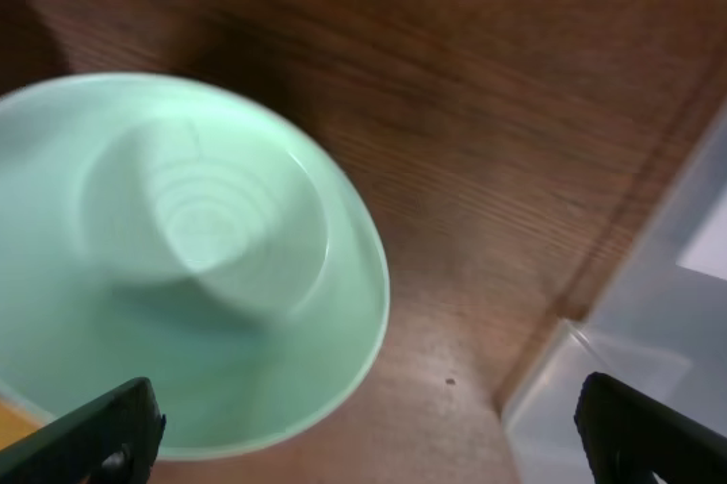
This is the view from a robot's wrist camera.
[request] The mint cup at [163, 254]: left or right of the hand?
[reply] Left
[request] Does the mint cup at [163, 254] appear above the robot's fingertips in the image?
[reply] Yes
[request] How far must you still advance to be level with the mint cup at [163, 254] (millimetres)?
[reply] 75 mm
